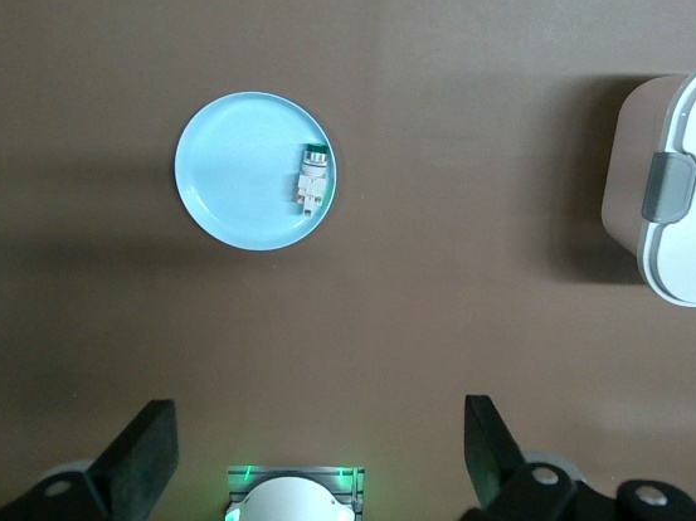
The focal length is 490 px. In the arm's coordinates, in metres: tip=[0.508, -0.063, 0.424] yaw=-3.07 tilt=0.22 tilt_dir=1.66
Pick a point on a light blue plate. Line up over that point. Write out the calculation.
Light blue plate: pixel (239, 150)
Where the gripper would land: (342, 167)
Offset right in the image ≈ -0.119 m
Offset up in the image ≈ 0.024 m
Image right, in the arm's axes = (cos(yaw), sin(yaw)) = (cos(-3.07), sin(-3.07)) = (-0.997, -0.072)
Image up, in the arm's axes = (-sin(yaw), cos(yaw)) = (0.072, -0.997)
Move = offset right × image right + offset up × image up = -0.119 × (-0.997, -0.072) + 0.024 × (0.072, -0.997) = (0.120, -0.015) m
Goal = tip + move = (0.508, -0.063) + (0.120, -0.015) = (0.628, -0.078) m
Distance to move = √(0.120² + (-0.015)²) = 0.121 m
Lined up to begin with (within 0.02 m)? 0.121 ≥ 0.02, so no
